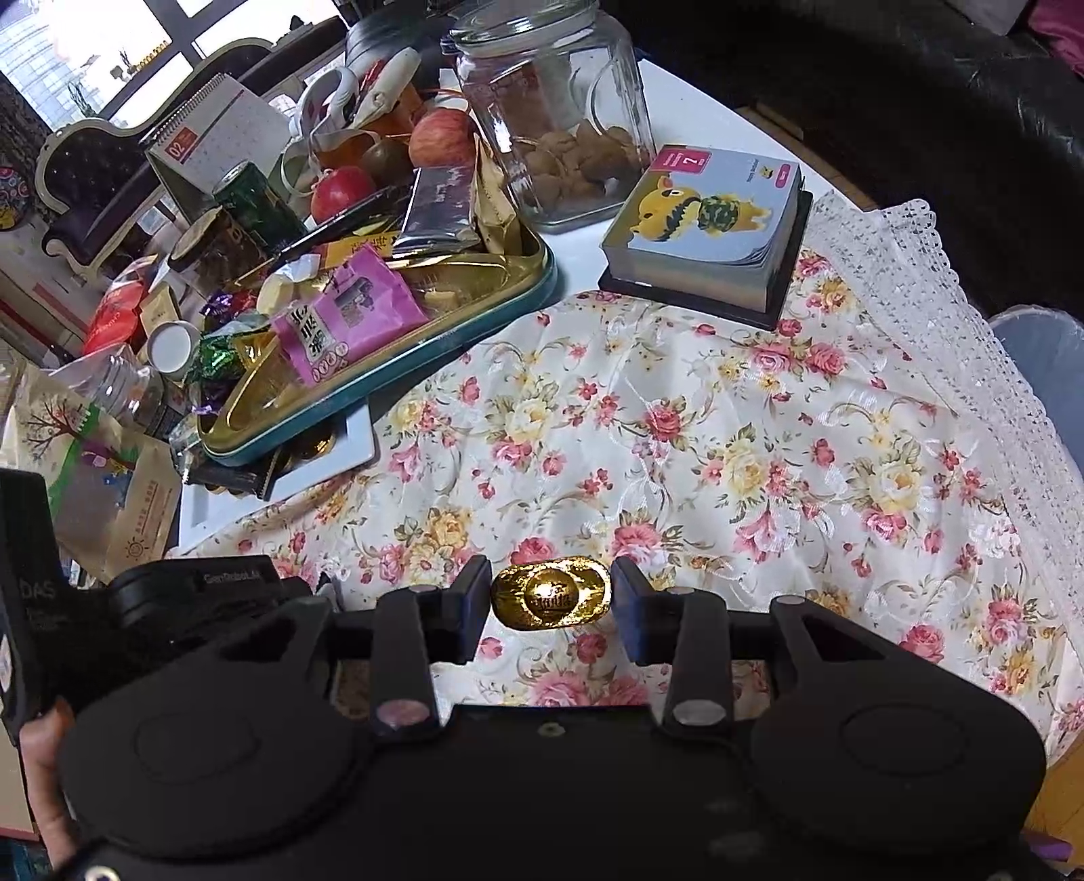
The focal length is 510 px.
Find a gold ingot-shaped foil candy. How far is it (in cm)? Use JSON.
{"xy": [551, 600], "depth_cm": 13.4}
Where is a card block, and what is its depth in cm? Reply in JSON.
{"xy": [712, 224], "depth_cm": 30.0}
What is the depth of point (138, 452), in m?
0.37
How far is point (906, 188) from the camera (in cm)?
54.6
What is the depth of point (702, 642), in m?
0.08
